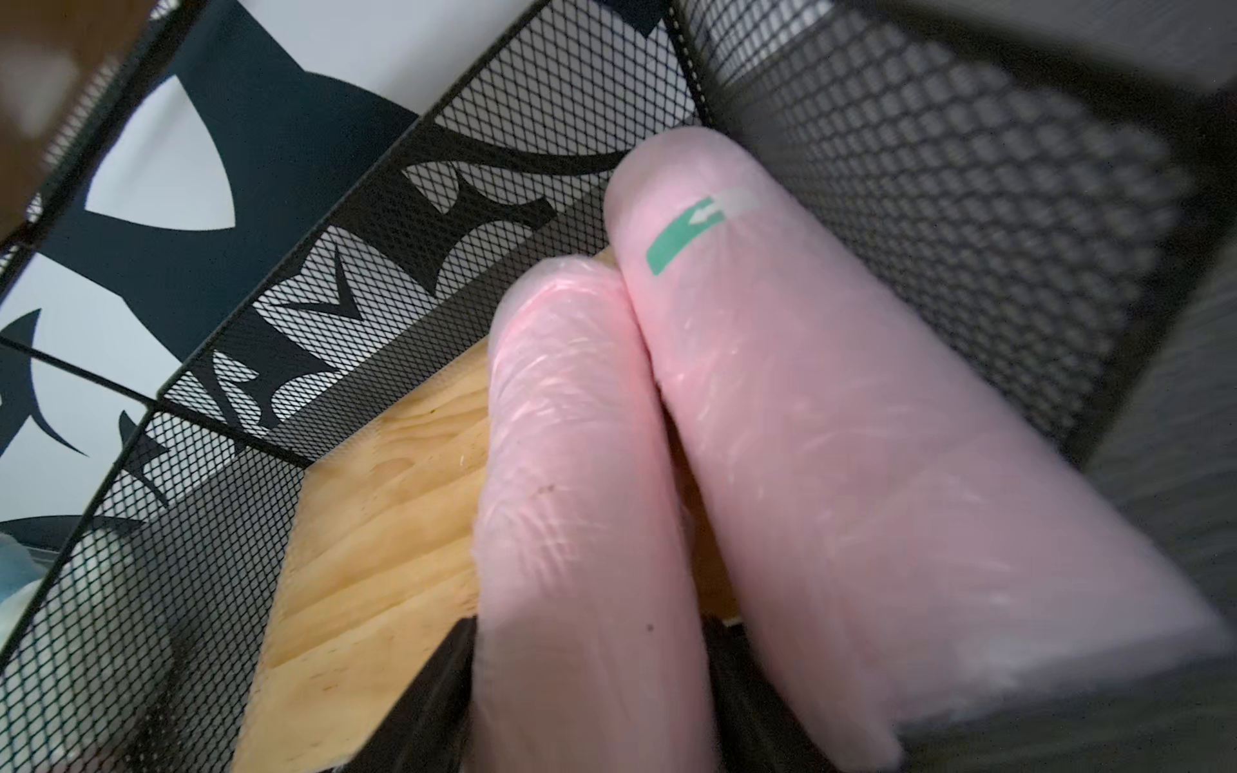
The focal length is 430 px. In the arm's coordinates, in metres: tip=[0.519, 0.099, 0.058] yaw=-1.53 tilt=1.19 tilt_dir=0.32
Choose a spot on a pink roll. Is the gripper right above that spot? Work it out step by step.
Pink roll: at (583, 469)
Where the gripper would land: (598, 637)
Error right in the picture ≈ 0.014 m, ignoring height (the point only appears left of the landing spot because of the viewpoint)
Error up in the picture ≈ 0.022 m
Picture right, in the arm's axes = (cos(yaw), sin(yaw)) = (cos(-1.53), sin(-1.53)) = (0.041, -0.999)
Picture up, in the arm's axes = (-sin(yaw), cos(yaw)) = (0.999, 0.041)
Move = error right * picture right + error up * picture up = 0.014 * (0.041, -0.999) + 0.022 * (0.999, 0.041) = (0.023, -0.013) m
Target = tip + move = (0.519, 0.099) + (0.023, -0.013) = (0.542, 0.086) m
Length of the move = sqrt(0.023^2 + (-0.013)^2) = 0.026 m
Lined up (within 0.02 m)? 0.026 >= 0.02, so no
